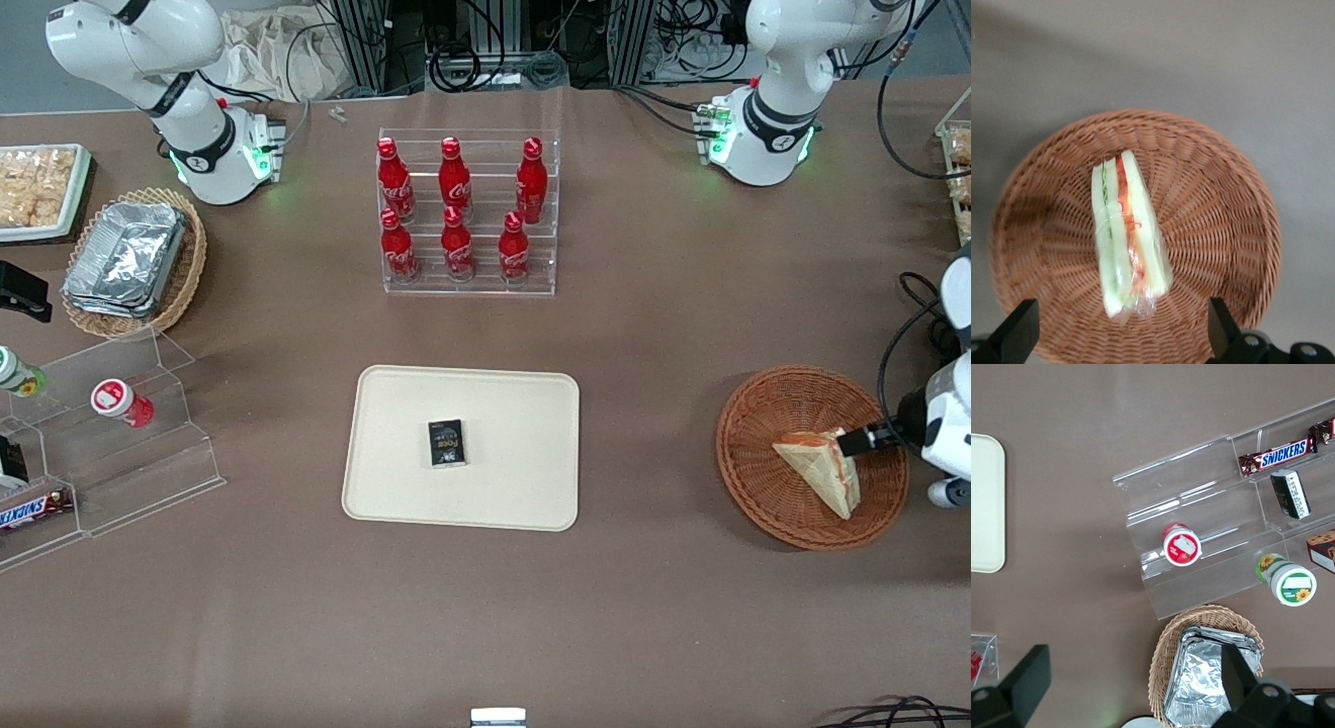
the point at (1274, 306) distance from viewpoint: 35.9cm.
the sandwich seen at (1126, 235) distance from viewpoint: 24.5cm.
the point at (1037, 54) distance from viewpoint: 31.9cm.
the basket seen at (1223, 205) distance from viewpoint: 33.0cm.
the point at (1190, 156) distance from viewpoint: 31.0cm.
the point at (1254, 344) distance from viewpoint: 9.8cm.
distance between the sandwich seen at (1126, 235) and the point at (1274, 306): 23.7cm.
